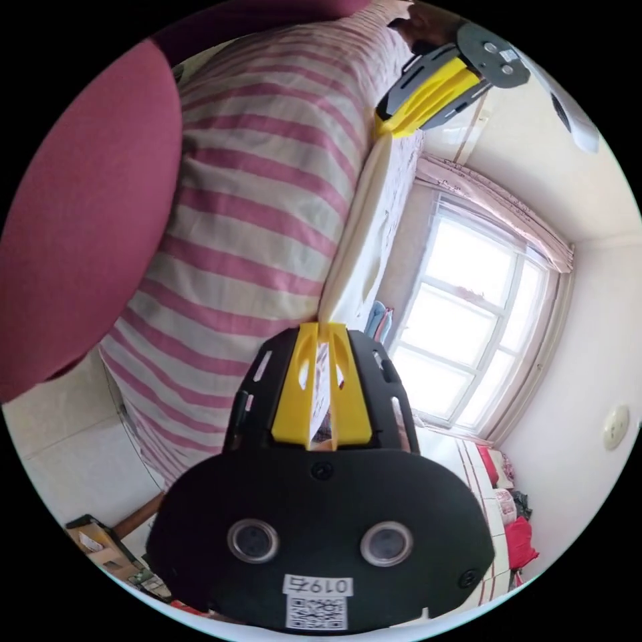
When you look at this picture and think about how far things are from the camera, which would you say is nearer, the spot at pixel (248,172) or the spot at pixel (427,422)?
The spot at pixel (248,172)
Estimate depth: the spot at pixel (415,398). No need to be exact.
266 centimetres
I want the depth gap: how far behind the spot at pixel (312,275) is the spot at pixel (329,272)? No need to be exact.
4 centimetres
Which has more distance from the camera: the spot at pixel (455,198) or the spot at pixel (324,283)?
The spot at pixel (455,198)
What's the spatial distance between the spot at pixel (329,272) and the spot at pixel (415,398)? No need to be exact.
310 centimetres
